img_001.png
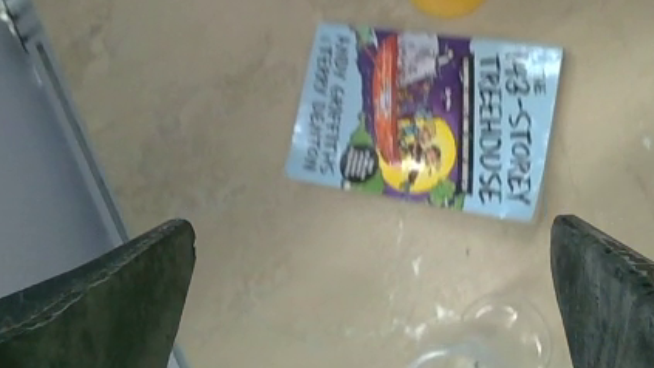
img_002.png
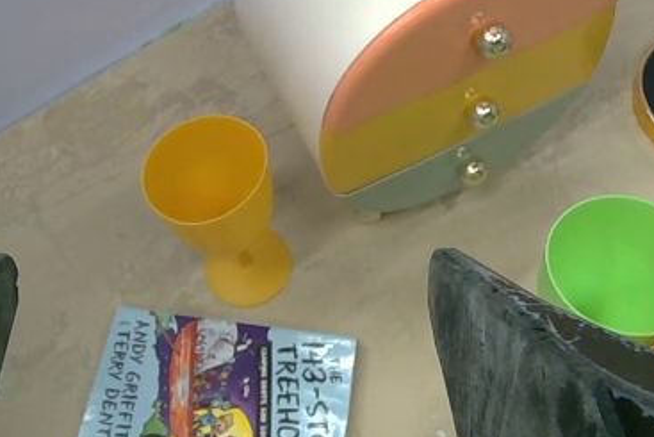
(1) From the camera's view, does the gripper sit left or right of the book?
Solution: Right.
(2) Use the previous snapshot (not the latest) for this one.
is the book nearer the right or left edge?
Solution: Right.
